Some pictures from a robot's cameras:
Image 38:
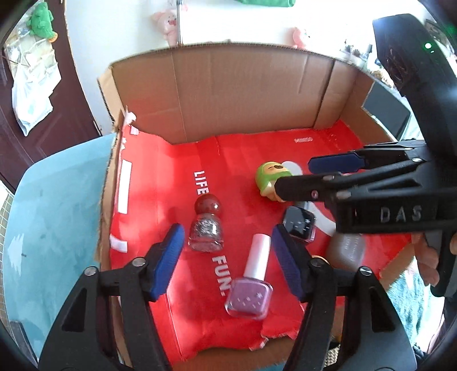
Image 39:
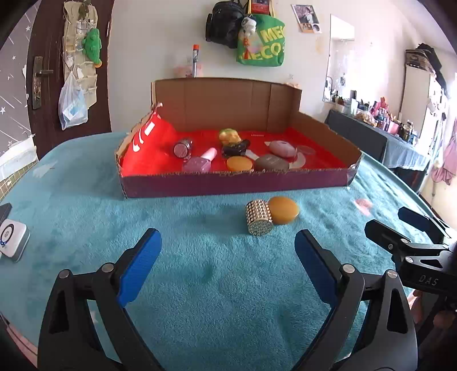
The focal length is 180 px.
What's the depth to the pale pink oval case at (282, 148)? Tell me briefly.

About 31.3 cm.

